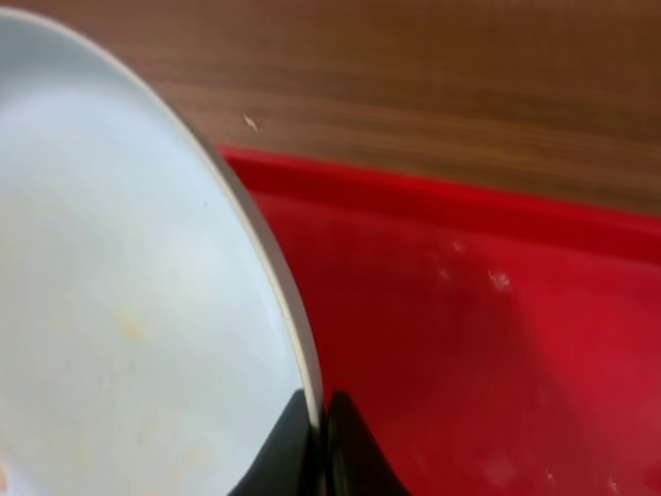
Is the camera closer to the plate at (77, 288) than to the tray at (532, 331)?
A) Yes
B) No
A)
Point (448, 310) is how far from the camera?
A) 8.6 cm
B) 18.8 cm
B)
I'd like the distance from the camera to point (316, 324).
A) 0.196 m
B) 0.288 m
A)
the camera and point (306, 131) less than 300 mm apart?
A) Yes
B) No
A)
